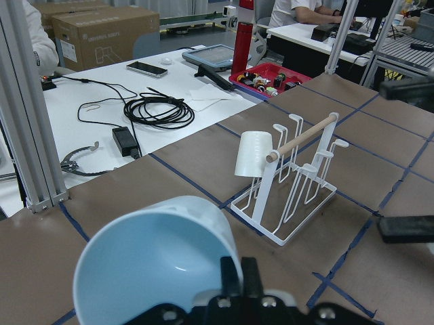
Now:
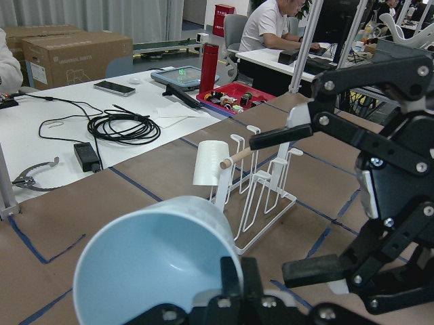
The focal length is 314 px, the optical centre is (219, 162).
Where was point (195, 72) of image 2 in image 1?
[227, 51]
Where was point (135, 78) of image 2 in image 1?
[166, 58]
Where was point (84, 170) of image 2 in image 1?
[123, 155]
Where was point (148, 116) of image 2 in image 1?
[182, 100]
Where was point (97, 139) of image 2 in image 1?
[133, 123]
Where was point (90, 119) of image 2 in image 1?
[126, 102]
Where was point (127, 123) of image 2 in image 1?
[161, 106]
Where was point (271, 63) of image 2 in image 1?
[304, 40]
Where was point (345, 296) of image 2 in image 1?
[388, 291]
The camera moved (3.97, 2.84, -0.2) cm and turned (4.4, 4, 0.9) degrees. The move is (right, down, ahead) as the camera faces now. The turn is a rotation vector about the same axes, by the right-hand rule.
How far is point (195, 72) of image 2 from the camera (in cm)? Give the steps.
Match in image 1: (227, 51)
Lens distortion: small
Corrected for the turn = (227, 51) rotated by (-4.4, -4, -0.9) degrees = (204, 77)
Disparity in x = 204 - 195 = 9 px, too small to triangulate
Depth: about 158.3 cm
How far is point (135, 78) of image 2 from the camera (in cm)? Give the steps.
Match in image 1: (166, 58)
Lens distortion: small
Corrected for the turn = (166, 58) rotated by (-4.4, -4, -0.9) degrees = (143, 84)
Disparity in x = 143 - 135 = 8 px, too small to triangulate
Depth: about 145.9 cm
